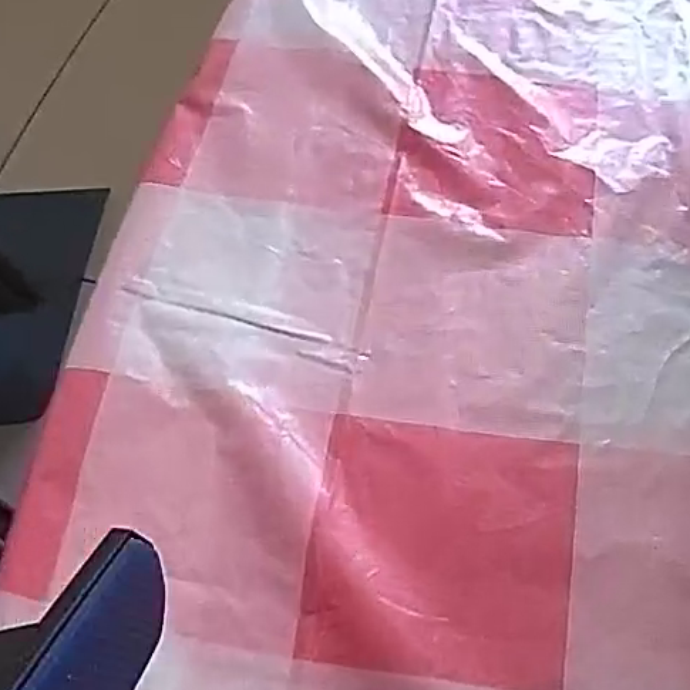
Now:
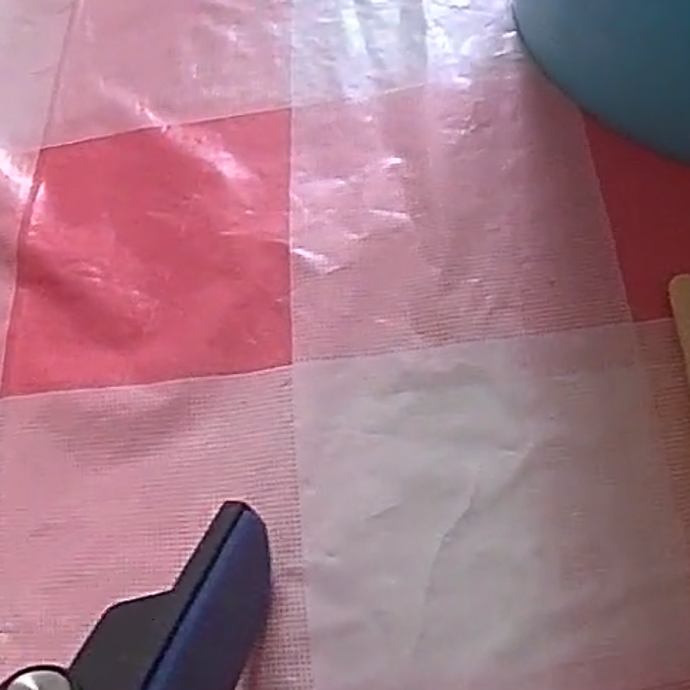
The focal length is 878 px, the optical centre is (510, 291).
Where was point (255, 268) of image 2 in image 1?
[570, 178]
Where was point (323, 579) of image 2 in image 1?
[595, 360]
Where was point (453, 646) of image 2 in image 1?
[667, 412]
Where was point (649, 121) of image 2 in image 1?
out of view
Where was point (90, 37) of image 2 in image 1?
[452, 4]
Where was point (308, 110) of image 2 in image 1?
[608, 94]
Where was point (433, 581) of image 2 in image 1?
[661, 374]
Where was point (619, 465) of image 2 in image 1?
out of view
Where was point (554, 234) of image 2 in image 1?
out of view
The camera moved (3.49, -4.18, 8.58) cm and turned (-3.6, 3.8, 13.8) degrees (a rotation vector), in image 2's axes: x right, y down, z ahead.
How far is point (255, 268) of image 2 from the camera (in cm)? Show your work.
Same point in image 1: (570, 178)
Lens distortion: too large to triangulate
Depth ≈ 14.5 cm
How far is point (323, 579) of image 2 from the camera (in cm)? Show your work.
Same point in image 1: (595, 360)
Lens distortion: too large to triangulate
Depth ≈ 11.9 cm
